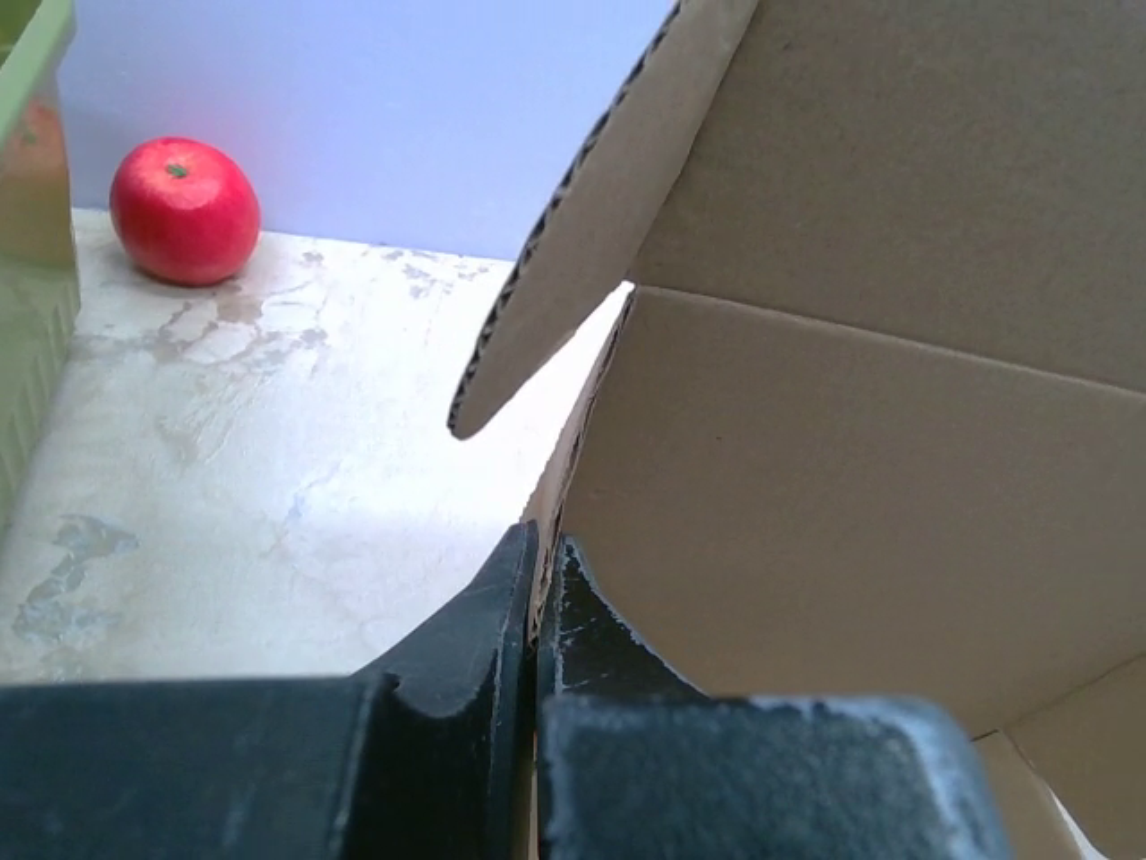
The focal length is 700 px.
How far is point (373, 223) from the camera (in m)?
0.488
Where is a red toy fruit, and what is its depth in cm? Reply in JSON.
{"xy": [185, 205], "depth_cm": 37.2}
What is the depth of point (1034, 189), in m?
0.114
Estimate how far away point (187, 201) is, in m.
0.372
